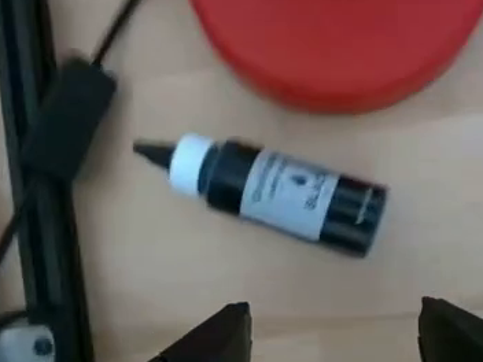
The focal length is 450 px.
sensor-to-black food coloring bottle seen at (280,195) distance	18.6 cm
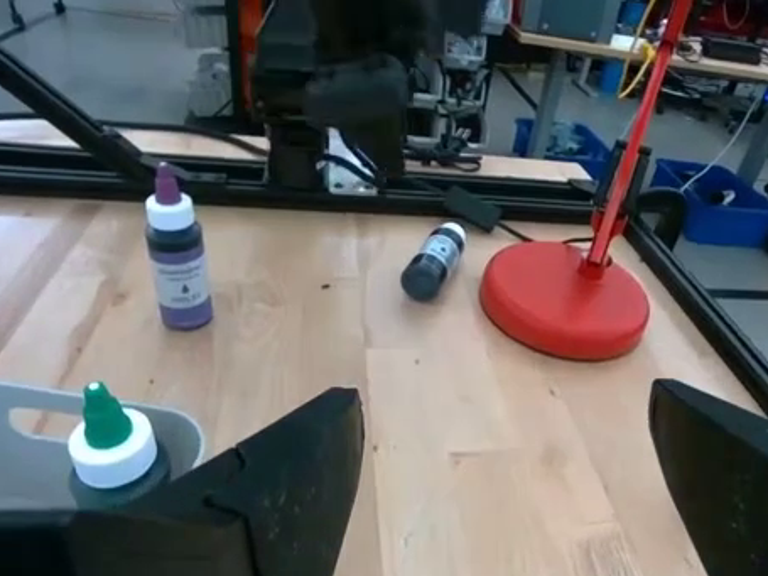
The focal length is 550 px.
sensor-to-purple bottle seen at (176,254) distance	35.0 cm
